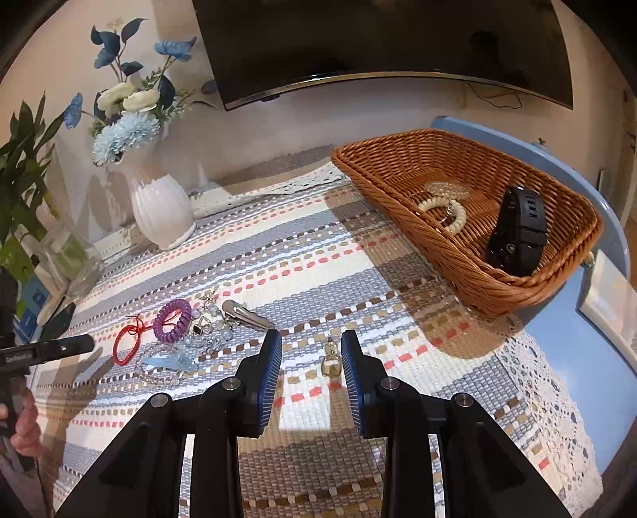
Operator: Is pixel [194, 89] nearer to the point the photo was taken from than pixel [251, 83]? (Y/N)
Robot: N
Operator: So which is further, pixel [156, 391] or the striped cloth at [311, 255]?
Robot: the striped cloth at [311, 255]
Operator: What's the camera's distance to pixel [223, 168]?
Robot: about 40.6 centimeters
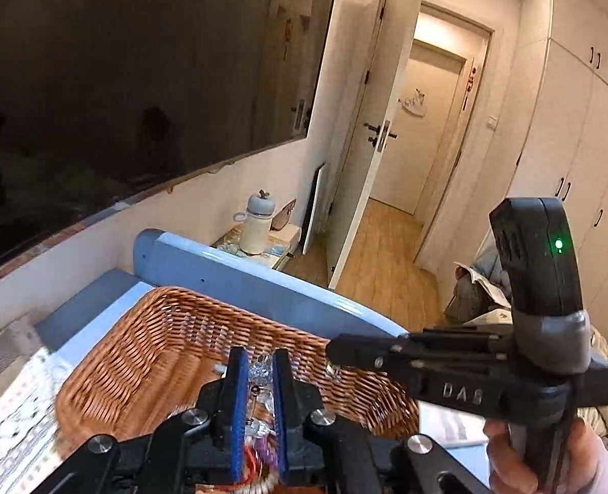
Operator: Is pixel [317, 220] nearer to the point the photo was taken from than the brown wicker basket at [144, 360]? (Y/N)
Robot: N
Operator: So which is further, pixel [466, 359] or the bottle at [255, 223]?
Robot: the bottle at [255, 223]
Operator: What's the camera's distance to pixel [409, 203]?
Robot: about 355.1 centimeters
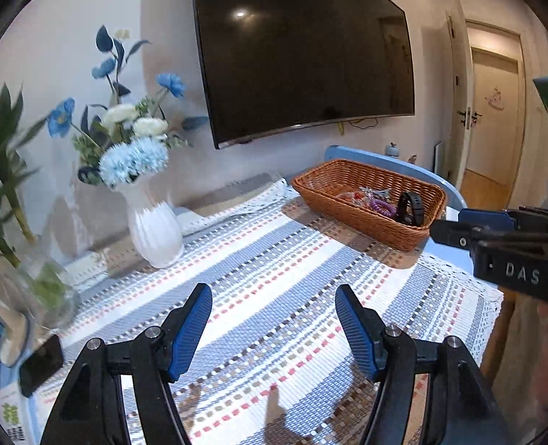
Operator: Is pixel [391, 294] nearer to the point the photo was taken from than pixel [286, 130]? (Y/N)
Robot: Y
Operator: So which is further, pixel [291, 230] or pixel [272, 317]?
Robot: pixel [291, 230]
Operator: What's the camera's distance to pixel [290, 233]?
Robot: about 41.0 centimeters
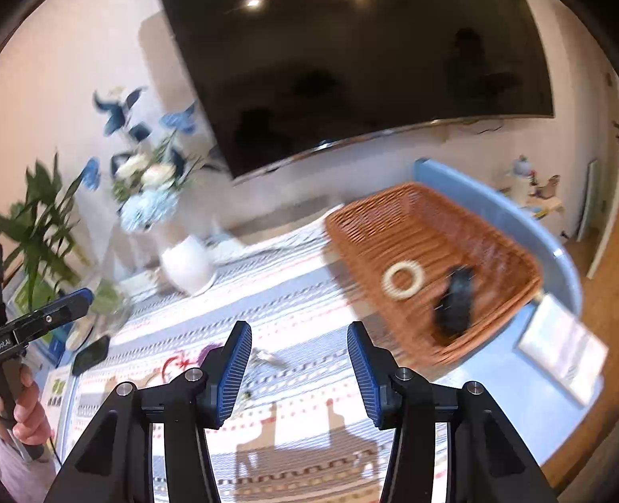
Operator: Is the brown wicker basket at [422, 233] nearer to the point the photo was taken from than the black watch at [455, 303]? (Y/N)
Robot: N
Operator: So which is further, the dark TV at [366, 70] or pixel [251, 417]?
Robot: the dark TV at [366, 70]
Operator: What's the camera's distance to pixel [346, 351]?
Robot: about 27.1 centimeters
